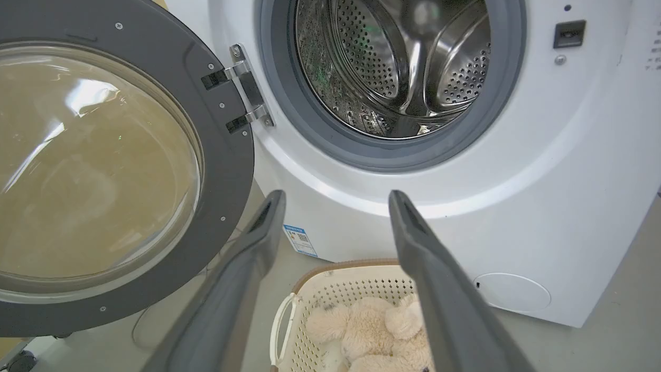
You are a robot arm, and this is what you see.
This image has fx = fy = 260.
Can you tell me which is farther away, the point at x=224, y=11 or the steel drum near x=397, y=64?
the steel drum near x=397, y=64
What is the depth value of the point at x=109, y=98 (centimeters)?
about 30.8 cm
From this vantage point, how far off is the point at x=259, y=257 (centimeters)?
about 8.1 cm
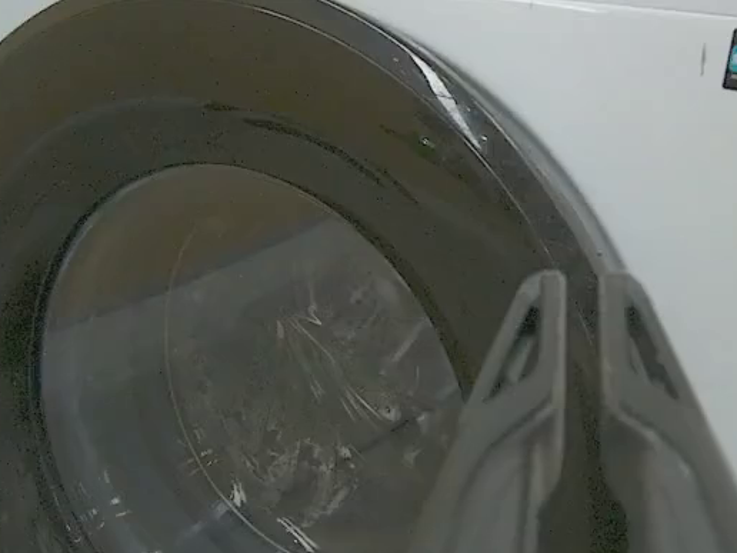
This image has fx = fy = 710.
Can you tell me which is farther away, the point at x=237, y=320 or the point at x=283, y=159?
the point at x=237, y=320
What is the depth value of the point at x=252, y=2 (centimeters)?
about 32.9 cm
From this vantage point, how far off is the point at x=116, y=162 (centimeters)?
about 41.7 cm
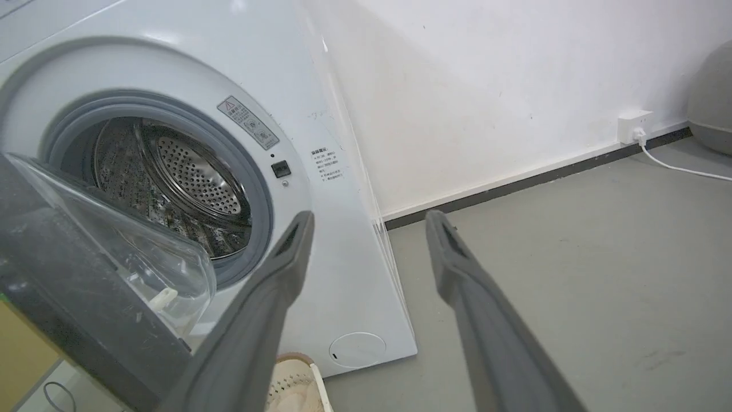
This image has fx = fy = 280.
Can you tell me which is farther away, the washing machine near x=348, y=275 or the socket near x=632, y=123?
the socket
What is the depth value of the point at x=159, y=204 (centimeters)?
about 70.3 cm
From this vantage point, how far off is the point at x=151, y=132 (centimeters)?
about 69.5 cm
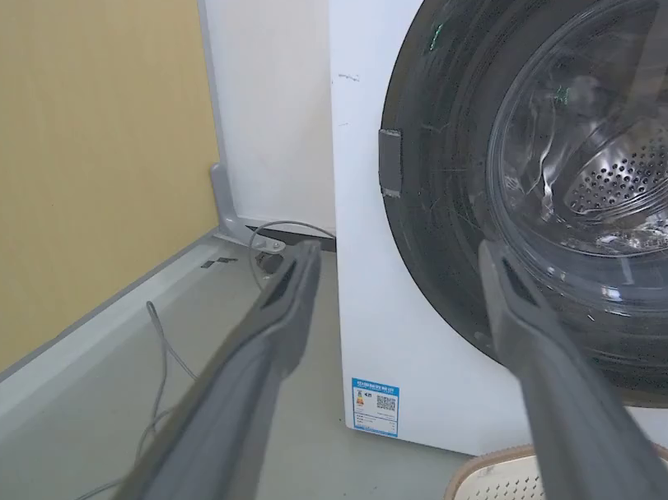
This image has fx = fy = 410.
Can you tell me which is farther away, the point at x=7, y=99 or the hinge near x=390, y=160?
the point at x=7, y=99
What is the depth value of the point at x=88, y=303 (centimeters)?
about 85.5 cm
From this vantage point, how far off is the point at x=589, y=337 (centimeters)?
about 37.9 cm
